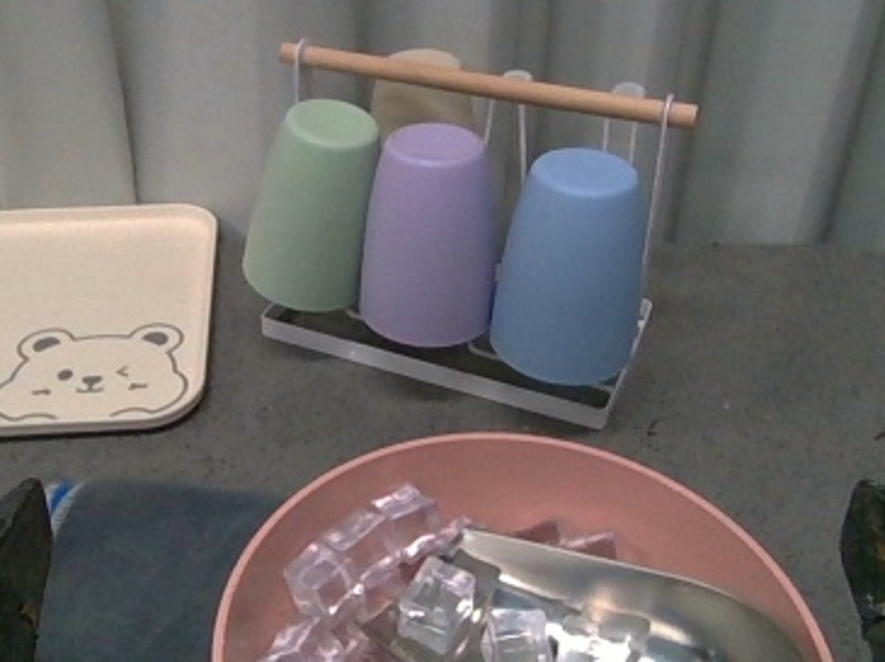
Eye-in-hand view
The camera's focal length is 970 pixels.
1. What is the fingertip distance to the metal scoop?
Options: 0.256 metres | 0.138 metres
0.256 metres
